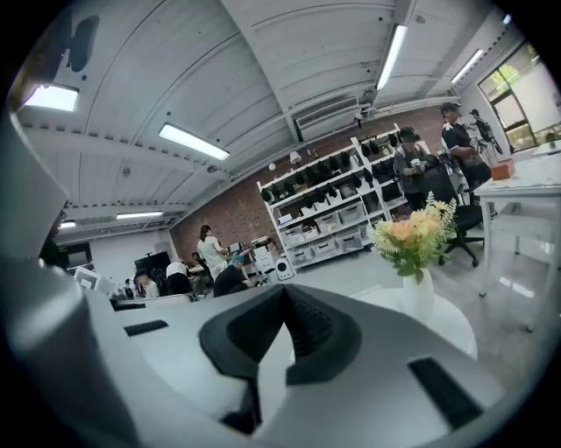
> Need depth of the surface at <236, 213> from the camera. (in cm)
346.3 centimetres
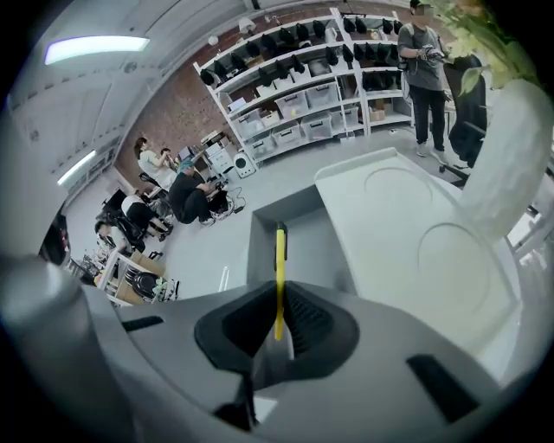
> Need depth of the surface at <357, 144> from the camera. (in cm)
159.8 centimetres
